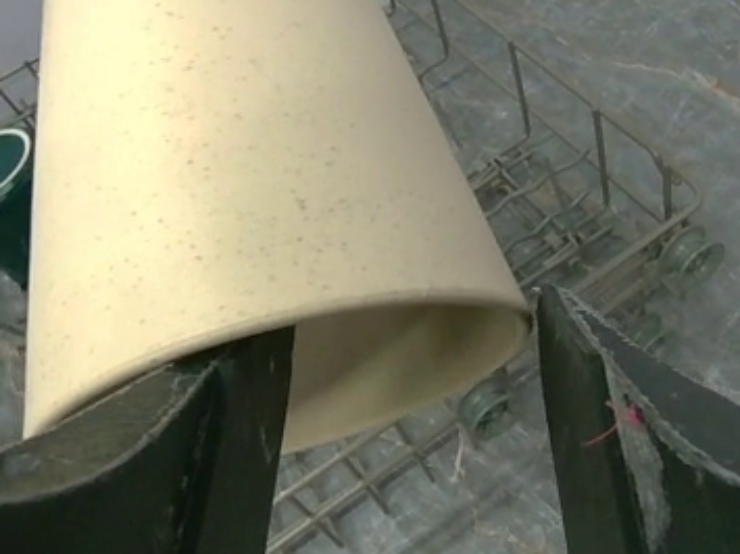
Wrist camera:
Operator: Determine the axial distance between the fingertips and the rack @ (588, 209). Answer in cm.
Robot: 26.1 centimeters
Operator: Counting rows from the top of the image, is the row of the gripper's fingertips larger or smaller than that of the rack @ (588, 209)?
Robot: larger
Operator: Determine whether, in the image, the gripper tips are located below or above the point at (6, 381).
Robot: above
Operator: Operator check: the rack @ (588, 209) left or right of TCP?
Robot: right
